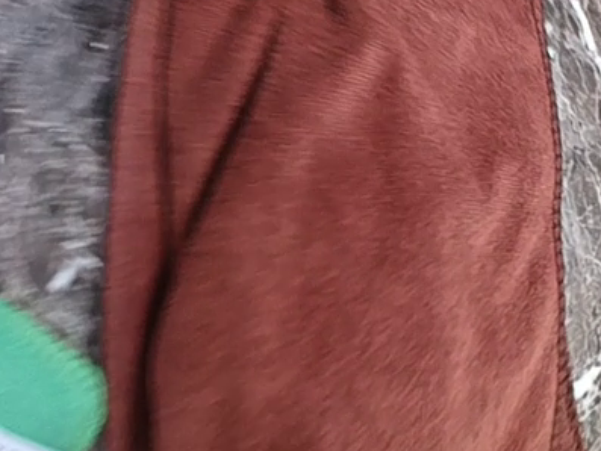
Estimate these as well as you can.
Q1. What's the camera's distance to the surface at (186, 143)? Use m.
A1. 0.139 m from the camera.

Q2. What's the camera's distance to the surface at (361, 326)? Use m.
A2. 0.126 m from the camera.

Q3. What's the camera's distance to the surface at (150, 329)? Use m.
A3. 0.135 m from the camera.

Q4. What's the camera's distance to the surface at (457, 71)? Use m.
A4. 0.149 m from the camera.

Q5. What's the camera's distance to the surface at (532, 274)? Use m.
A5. 0.147 m from the camera.

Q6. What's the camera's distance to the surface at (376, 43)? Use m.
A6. 0.141 m from the camera.

